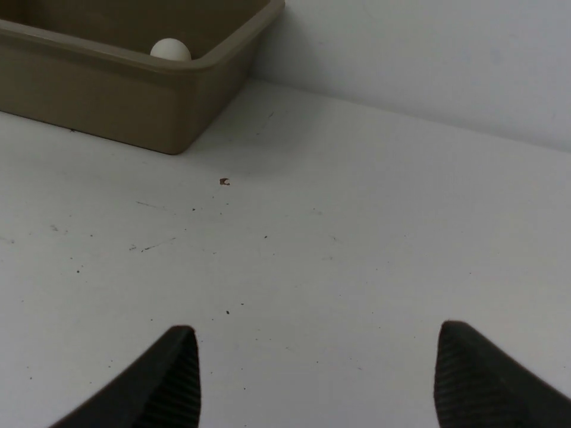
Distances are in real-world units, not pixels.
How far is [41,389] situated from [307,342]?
139 millimetres

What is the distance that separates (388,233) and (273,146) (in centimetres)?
14.1

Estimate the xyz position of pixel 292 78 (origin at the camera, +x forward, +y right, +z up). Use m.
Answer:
(0.593, 0.008, 0.148)

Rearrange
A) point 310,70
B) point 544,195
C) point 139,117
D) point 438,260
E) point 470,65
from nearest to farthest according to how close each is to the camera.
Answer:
point 438,260 → point 139,117 → point 544,195 → point 470,65 → point 310,70

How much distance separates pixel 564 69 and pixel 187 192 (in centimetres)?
37.7

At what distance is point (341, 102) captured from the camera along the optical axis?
577 mm

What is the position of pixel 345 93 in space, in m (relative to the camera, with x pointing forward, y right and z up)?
(0.586, 0.066, 0.131)

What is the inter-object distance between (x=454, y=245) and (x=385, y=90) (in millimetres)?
231

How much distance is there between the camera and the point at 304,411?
0.900ft

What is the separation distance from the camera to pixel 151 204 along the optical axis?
0.40m

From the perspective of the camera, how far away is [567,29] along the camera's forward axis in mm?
495

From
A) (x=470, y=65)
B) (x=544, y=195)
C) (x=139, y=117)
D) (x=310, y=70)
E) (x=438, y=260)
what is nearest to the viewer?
(x=438, y=260)

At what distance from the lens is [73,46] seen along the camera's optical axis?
38.1 cm

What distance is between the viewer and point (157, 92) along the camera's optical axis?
398 millimetres

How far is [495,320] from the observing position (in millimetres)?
344

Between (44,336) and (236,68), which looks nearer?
(44,336)

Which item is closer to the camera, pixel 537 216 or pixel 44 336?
pixel 44 336

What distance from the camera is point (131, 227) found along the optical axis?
373 mm

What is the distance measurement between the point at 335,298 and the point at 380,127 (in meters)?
0.26

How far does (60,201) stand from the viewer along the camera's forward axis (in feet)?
1.27

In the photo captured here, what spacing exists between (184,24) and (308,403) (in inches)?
17.04

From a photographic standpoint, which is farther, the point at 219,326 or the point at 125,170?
the point at 125,170

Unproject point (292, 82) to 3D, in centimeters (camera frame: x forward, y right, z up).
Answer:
(59.5, 0.8, 14.5)
